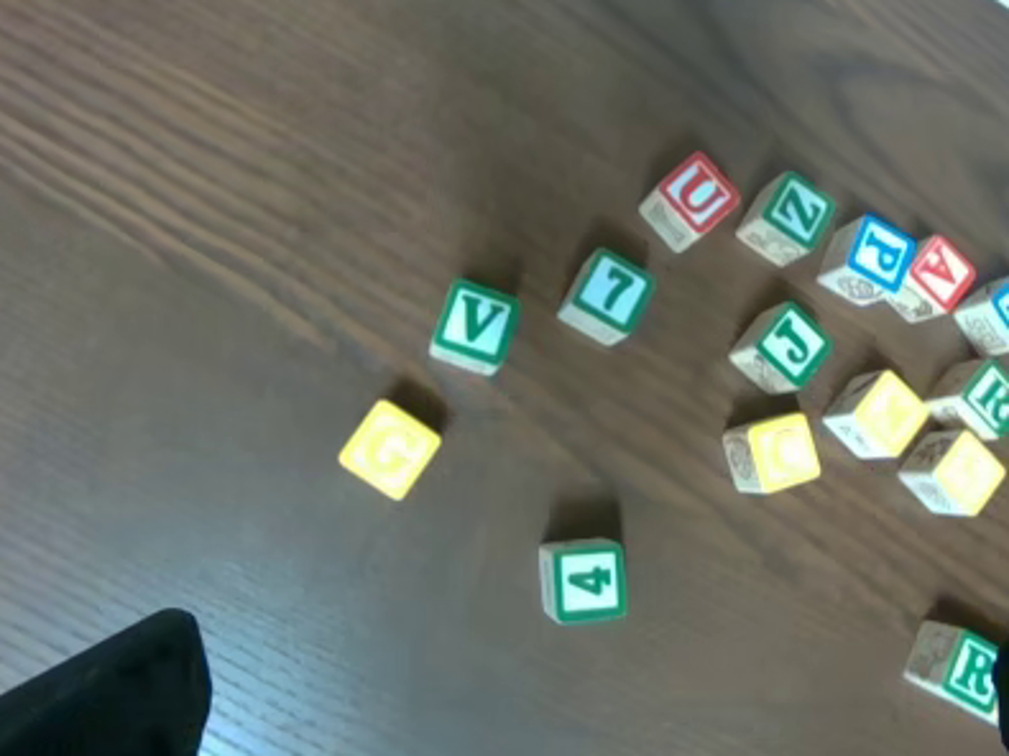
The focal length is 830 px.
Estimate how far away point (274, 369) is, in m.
0.354
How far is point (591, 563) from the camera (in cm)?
34.5
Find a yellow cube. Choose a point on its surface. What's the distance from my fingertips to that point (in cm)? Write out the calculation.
Where the fingertips would meet: at (587, 660), depth ≈ 9.5 cm
Yellow cube: at (394, 443), depth ≈ 33.3 cm
Ahead = object depth - fingertip depth = 33.3 - 9.5 = 23.8 cm
Right of the fingertips ≈ -8.0 cm
Down from the fingertips ≈ -0.3 cm
Total distance = sqrt(ahead^2 + right^2 + down^2) = sqrt(23.8^2 + (-8.0)^2 + (-0.3)^2) = 25.1 cm
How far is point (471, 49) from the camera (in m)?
0.395
